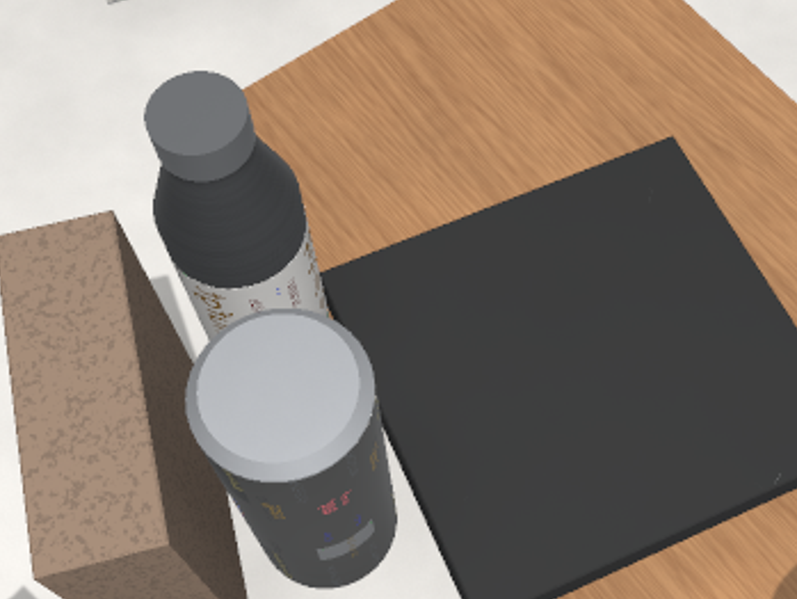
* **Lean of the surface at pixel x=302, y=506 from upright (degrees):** 0
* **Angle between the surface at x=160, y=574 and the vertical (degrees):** 0
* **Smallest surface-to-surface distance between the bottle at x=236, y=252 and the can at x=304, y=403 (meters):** 0.032
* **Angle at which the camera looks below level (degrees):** 62
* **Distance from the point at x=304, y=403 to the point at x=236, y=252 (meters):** 0.071
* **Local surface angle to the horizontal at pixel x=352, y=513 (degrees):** 90
